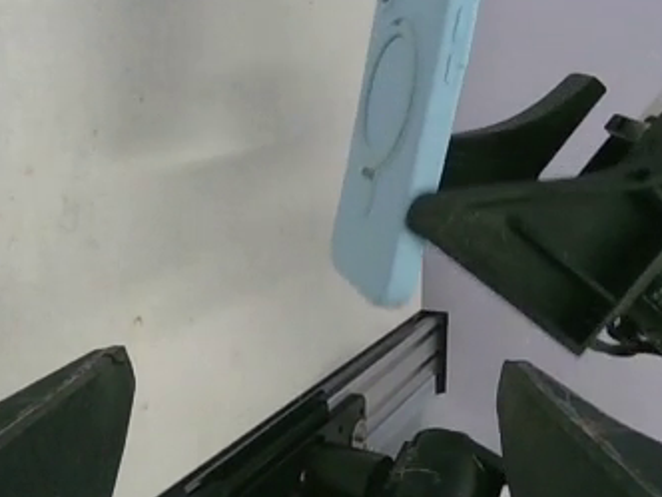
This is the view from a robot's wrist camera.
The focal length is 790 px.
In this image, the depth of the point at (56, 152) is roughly 0.357 m.
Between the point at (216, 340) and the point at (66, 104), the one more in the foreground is the point at (66, 104).
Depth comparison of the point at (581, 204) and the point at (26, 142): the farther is the point at (26, 142).
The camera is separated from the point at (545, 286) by 0.277 m.
